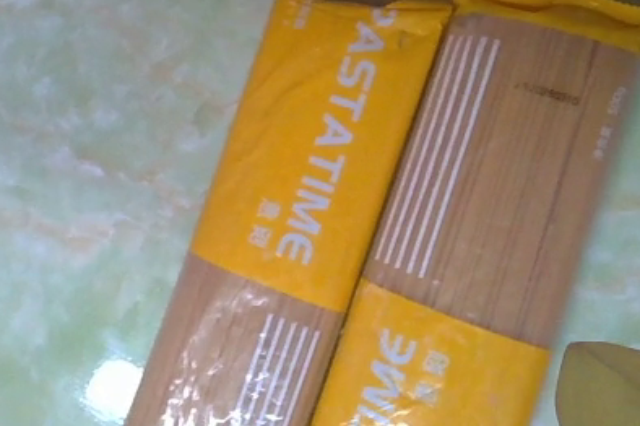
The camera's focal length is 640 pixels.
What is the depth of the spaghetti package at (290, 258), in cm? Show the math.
Actual size ≈ 7.9 cm
Edge pixels: (199, 226), (355, 282)
Apparent size = sqrt((355 - 199)^2 + (282 - 226)^2) = 166 px
Distance from the camera = focal length * actual size / apparent size = 640 * 7.9 / 166 = 30.5 cm
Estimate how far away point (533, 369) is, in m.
0.257
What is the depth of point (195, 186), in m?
0.340
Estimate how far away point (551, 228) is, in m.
0.260
